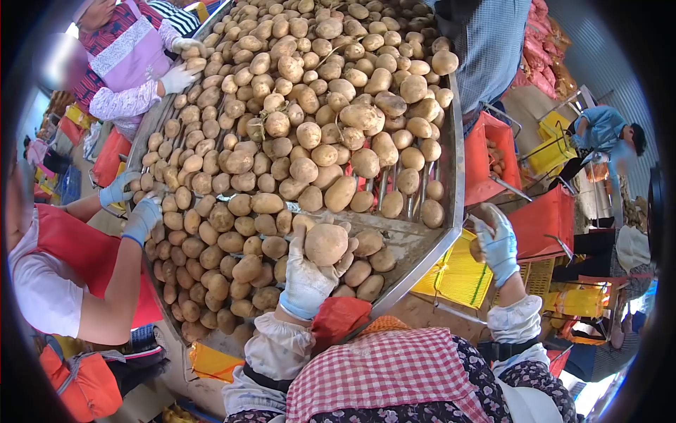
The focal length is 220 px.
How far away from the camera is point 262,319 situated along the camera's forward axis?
30.8 centimetres

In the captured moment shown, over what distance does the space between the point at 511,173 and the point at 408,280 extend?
69.1cm

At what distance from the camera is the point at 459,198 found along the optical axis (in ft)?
1.400

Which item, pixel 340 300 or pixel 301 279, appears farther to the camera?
pixel 340 300

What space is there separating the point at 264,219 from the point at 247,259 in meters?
0.093

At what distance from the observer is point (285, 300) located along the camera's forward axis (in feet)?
1.006

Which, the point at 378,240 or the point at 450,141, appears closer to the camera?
the point at 378,240

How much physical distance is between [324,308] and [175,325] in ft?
1.452

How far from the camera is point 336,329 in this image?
0.357 m

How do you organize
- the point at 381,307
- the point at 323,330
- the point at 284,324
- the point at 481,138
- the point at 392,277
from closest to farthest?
the point at 284,324
the point at 323,330
the point at 381,307
the point at 392,277
the point at 481,138

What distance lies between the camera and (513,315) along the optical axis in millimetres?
240

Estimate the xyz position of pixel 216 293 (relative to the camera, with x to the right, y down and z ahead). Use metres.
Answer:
(-0.258, 0.167, 0.400)

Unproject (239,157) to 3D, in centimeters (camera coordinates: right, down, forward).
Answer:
(-21.1, -13.2, 43.4)

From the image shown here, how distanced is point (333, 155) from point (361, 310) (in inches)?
11.92

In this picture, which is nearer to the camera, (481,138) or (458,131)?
(458,131)

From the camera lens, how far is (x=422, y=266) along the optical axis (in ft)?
1.349

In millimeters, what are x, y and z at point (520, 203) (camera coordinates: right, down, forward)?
(1502, -113, 1259)

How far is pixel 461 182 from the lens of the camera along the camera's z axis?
43.0 cm

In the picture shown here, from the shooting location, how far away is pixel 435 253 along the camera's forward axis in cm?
41.6

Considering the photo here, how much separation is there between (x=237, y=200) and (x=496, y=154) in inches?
39.96

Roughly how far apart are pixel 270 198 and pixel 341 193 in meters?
0.151

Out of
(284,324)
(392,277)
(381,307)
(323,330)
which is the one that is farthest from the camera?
(392,277)

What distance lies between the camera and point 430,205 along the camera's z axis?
44.1 centimetres
